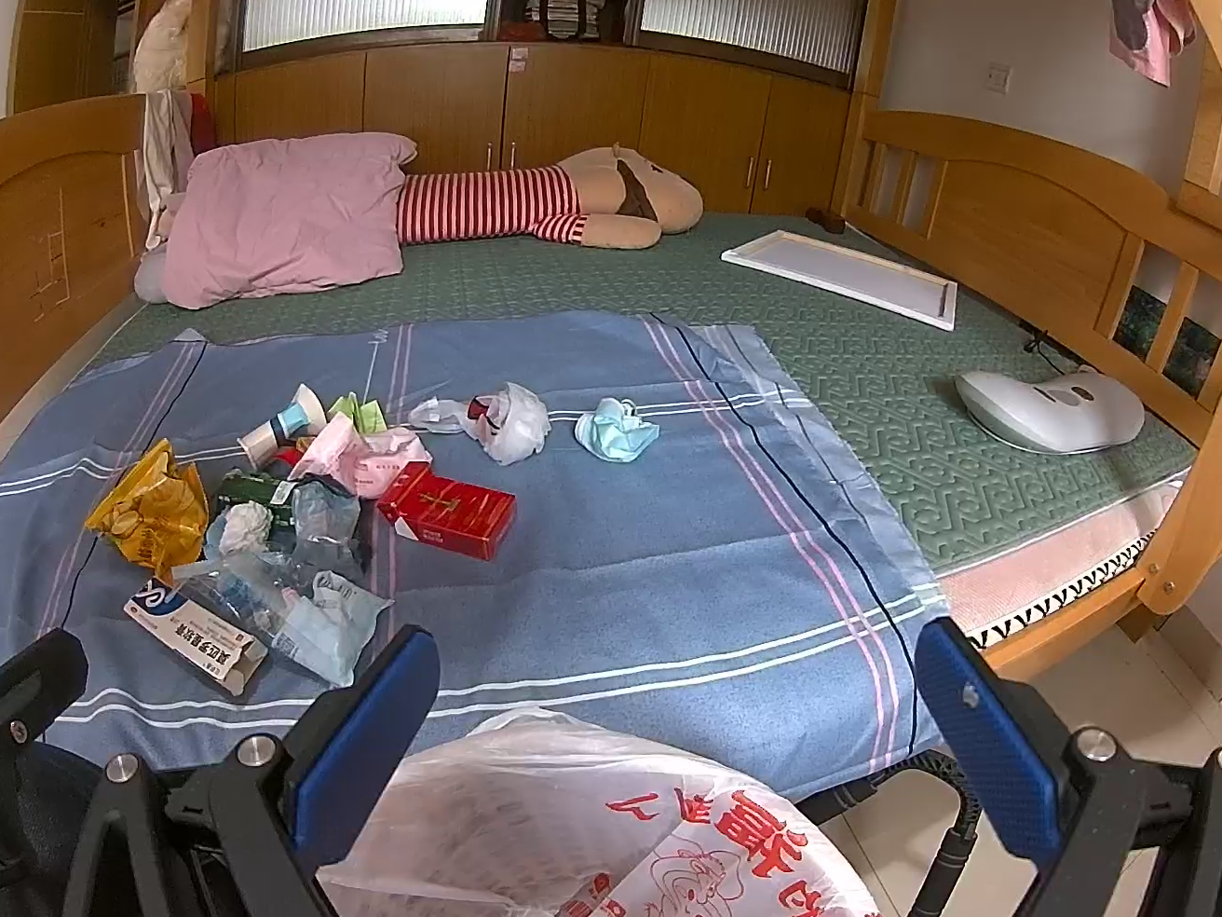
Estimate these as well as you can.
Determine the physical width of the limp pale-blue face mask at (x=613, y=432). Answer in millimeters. 55 mm
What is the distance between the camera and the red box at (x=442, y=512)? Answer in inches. 16.2 in
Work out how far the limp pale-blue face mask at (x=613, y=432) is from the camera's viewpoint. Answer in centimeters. 49.2 cm
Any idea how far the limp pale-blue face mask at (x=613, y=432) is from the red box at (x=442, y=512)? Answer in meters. 0.160 m
